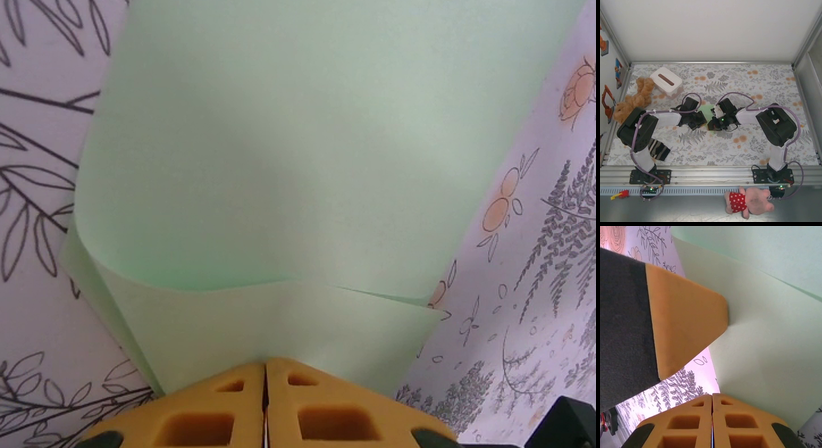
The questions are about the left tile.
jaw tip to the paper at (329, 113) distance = 2 in.
